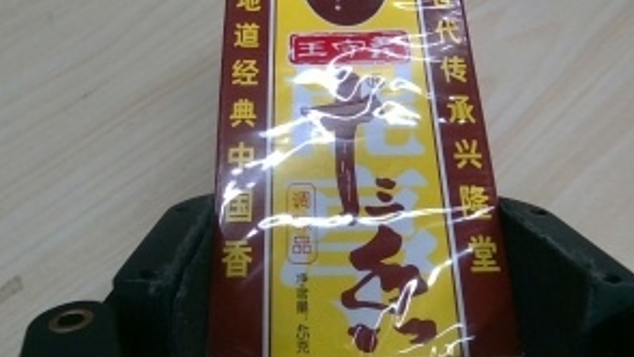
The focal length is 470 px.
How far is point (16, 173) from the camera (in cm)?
18.2
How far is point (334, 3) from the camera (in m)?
0.10
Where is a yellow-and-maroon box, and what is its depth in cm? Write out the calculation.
Position in the image: (357, 158)
Opposite edges: (218, 153), (488, 153)
Apparent size = 488 - 218 = 270 px
Real size ≈ 5.1 cm
Distance = focal length * real size / apparent size = 470 * 5.1 / 270 = 8.9 cm
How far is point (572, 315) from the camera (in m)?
0.07
